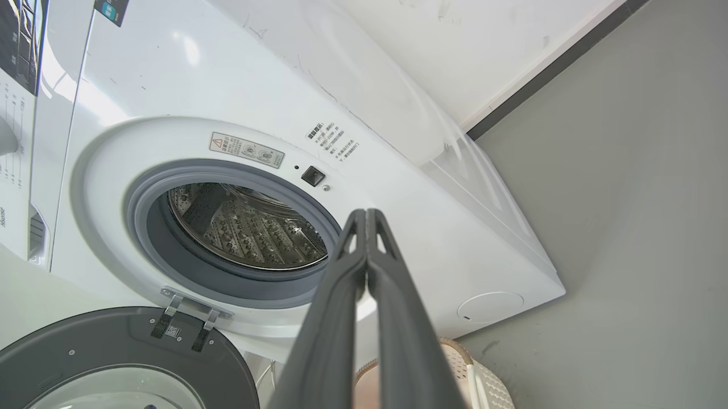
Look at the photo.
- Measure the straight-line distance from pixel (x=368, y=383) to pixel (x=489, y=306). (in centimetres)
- 29.2 cm
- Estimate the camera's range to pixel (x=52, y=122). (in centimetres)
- 28.8 cm
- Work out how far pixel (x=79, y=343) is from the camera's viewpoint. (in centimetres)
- 42.0 cm
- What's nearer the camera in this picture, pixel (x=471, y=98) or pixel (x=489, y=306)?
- pixel (x=489, y=306)
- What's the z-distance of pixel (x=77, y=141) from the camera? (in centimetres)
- 30.1 cm
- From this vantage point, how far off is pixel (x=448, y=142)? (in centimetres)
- 54.9 cm
